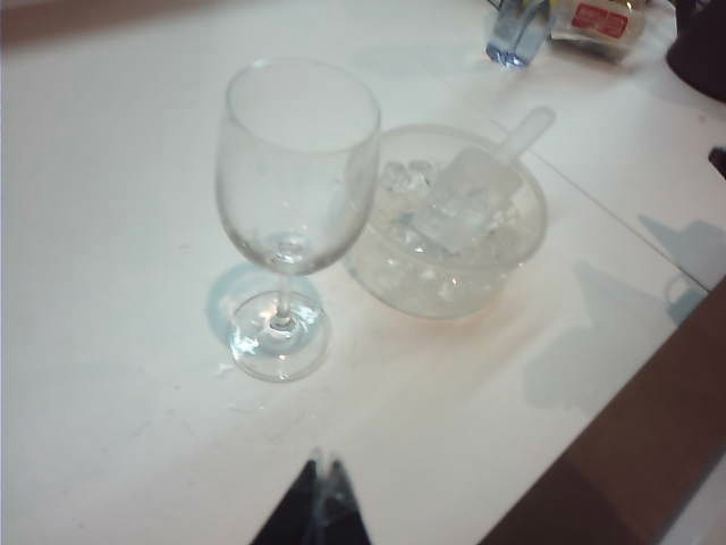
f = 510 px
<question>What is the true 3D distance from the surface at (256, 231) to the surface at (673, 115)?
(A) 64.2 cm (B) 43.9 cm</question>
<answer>(A) 64.2 cm</answer>
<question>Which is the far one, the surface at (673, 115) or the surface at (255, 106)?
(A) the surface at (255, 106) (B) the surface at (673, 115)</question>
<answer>(B) the surface at (673, 115)</answer>
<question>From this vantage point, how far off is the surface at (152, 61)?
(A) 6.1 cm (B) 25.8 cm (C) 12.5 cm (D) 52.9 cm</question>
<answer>(D) 52.9 cm</answer>
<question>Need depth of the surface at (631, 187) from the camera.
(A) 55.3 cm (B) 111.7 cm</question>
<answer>(A) 55.3 cm</answer>
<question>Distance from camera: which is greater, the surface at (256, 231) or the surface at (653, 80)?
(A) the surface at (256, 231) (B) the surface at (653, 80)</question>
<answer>(B) the surface at (653, 80)</answer>
